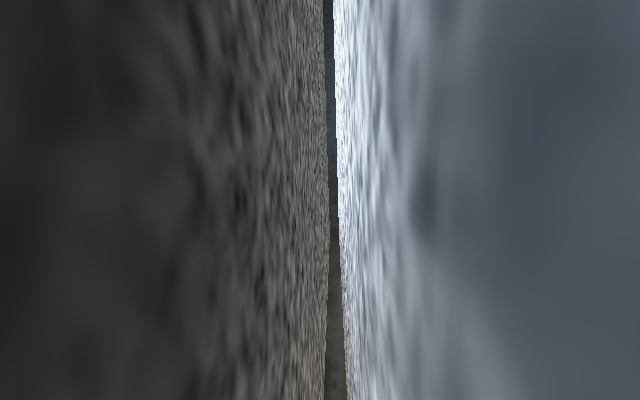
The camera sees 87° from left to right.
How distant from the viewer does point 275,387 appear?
0.70 meters

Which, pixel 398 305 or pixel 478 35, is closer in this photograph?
pixel 478 35

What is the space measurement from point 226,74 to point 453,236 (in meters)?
0.39

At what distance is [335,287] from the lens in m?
4.51

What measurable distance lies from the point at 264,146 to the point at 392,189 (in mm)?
425

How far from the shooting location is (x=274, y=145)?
76.3 centimetres

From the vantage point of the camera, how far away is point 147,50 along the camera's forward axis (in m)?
0.25

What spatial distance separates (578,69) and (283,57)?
0.96m

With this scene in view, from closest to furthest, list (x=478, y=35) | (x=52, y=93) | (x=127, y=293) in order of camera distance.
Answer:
(x=478, y=35)
(x=52, y=93)
(x=127, y=293)

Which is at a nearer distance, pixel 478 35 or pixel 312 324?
pixel 478 35

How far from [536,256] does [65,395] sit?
211 millimetres

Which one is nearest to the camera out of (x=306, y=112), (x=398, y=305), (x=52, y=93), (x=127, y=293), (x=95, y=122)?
(x=52, y=93)

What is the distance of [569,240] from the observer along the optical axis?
0.219ft

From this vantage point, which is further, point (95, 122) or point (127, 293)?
point (127, 293)

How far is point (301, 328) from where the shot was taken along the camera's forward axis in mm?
1210

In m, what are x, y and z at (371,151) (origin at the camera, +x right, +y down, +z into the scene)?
(0.064, -0.060, 0.420)

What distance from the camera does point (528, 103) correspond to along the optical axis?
80mm

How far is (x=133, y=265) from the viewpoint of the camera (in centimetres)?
22.3

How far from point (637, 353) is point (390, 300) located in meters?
0.26

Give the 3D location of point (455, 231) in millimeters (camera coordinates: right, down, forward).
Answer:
(52, 12, 131)

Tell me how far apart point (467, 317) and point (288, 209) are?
2.792ft

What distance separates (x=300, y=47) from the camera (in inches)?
57.59

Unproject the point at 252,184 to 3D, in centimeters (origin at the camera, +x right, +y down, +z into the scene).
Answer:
(-11.0, -2.5, 55.0)
